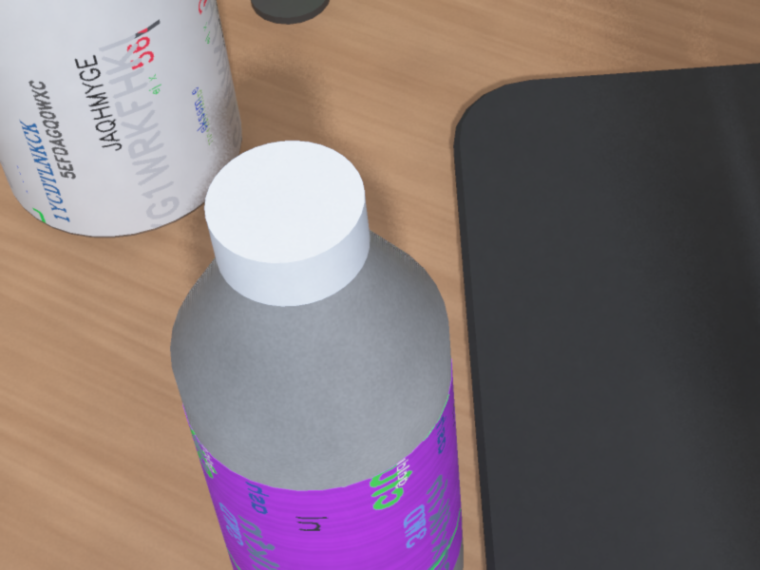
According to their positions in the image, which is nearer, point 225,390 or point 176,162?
point 225,390

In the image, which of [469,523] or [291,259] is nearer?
[291,259]

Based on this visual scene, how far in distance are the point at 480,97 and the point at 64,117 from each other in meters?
0.131

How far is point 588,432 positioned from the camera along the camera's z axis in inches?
16.39

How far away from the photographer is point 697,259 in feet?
1.470

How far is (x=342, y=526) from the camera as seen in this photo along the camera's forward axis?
13.34 inches

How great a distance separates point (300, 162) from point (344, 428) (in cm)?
5.3

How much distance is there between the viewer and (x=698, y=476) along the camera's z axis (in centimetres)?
40.6

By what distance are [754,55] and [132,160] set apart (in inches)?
7.89

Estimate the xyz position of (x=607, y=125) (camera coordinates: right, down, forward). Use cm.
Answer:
(6.8, -4.8, 48.2)

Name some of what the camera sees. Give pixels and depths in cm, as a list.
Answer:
- bottle (317, 376): 30.9 cm

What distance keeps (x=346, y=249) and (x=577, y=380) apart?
0.147 meters

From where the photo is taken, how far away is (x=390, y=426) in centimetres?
31.8

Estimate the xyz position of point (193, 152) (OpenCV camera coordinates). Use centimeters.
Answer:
(-5.4, -3.8, 46.5)

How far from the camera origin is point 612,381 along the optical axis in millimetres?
425

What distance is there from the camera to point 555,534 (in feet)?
1.309

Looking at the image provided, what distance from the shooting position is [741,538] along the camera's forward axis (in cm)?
39.5

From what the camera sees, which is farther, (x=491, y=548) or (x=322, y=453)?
(x=491, y=548)
